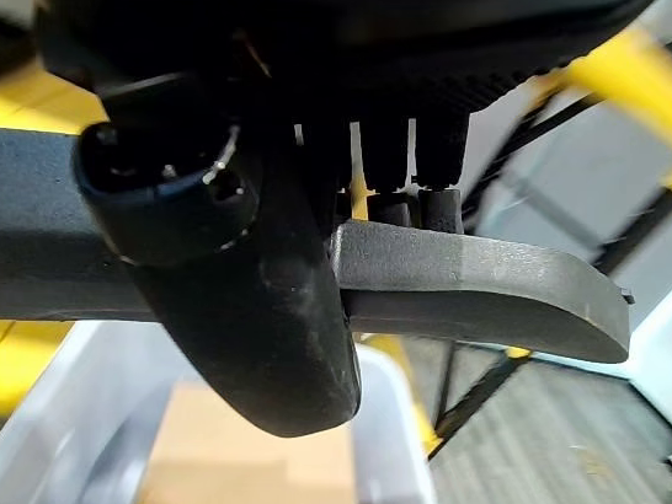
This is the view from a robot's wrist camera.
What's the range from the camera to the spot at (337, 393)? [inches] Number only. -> 4.3
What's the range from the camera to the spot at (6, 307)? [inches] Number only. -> 4.1
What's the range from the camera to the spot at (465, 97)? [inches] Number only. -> 2.9
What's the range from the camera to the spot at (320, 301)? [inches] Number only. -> 3.4
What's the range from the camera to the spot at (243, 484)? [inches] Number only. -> 17.5
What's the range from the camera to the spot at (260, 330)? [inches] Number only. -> 3.2
